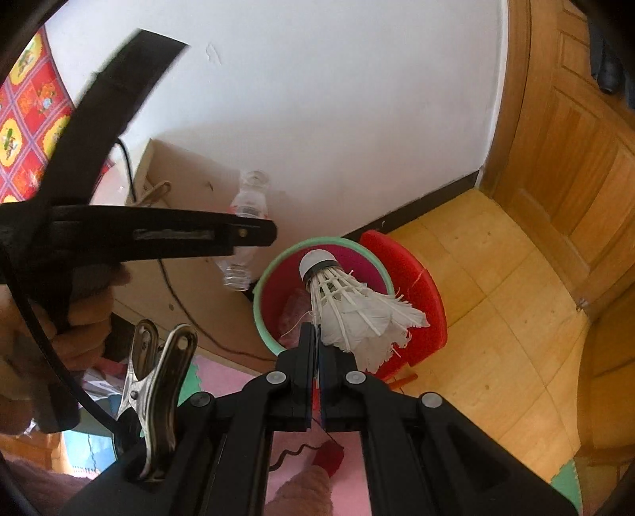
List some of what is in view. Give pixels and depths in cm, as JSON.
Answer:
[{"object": "white shuttlecock", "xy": [349, 306], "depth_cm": 12.0}]

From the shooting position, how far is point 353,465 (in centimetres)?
59.7

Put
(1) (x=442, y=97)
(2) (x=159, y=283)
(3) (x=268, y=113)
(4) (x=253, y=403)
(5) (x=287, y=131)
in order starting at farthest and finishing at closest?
(1) (x=442, y=97), (5) (x=287, y=131), (3) (x=268, y=113), (2) (x=159, y=283), (4) (x=253, y=403)

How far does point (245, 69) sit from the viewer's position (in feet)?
1.205

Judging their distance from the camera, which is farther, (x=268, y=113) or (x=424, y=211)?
(x=424, y=211)

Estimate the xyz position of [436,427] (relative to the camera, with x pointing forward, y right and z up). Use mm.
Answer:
(52, 33, -46)

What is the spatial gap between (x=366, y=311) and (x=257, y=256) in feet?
2.421

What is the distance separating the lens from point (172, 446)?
0.044 m

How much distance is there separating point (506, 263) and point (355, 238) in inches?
27.79

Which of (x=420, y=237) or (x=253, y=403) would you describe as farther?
(x=420, y=237)

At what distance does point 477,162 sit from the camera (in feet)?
3.195

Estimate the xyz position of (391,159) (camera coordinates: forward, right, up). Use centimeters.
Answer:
(74.4, 24.6, 35.8)

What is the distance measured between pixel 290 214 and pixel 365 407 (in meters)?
0.715

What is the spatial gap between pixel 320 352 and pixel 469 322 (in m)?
0.901

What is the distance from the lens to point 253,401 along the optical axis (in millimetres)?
66

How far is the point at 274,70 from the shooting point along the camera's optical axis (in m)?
0.394

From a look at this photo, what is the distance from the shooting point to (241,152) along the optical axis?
520mm

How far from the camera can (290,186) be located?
665 mm
